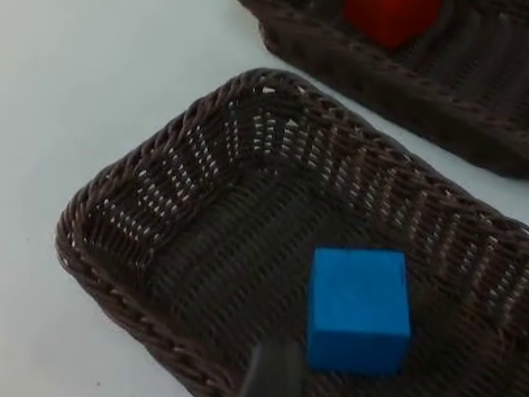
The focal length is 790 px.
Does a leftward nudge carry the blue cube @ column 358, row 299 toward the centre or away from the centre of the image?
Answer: toward the centre
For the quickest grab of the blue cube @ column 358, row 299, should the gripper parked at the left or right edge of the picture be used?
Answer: right
